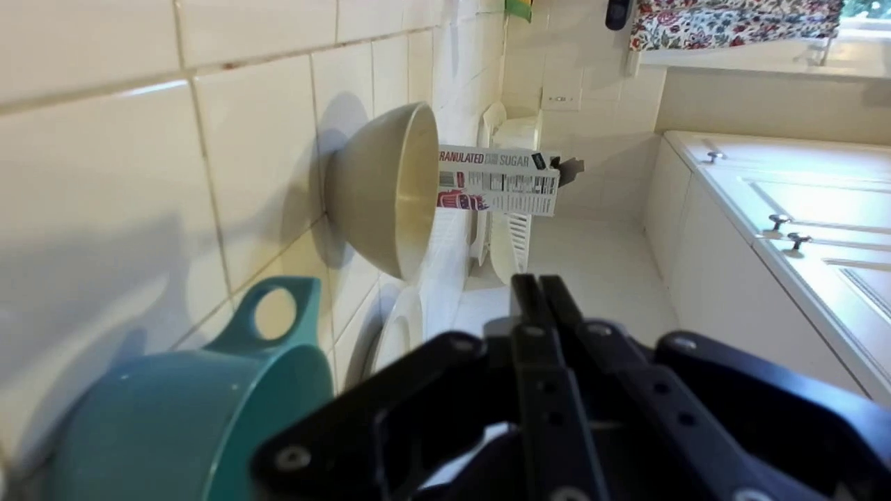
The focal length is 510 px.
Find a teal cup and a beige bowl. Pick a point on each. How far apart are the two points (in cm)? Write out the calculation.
Teal cup: at (175, 418), depth: about 15.3 cm
Beige bowl: at (381, 175), depth: about 30.3 cm
Gap in the image plane: about 10.4 cm
Depth gap = 30.3 - 15.3 = 15.0 cm
Straight-line distance = sqrt(gap in the image plane^2 + depth gap^2) = sqrt(10.4^2 + 15.0^2) = 18.3 cm
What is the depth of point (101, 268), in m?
0.169
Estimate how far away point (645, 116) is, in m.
1.485
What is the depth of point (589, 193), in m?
1.622
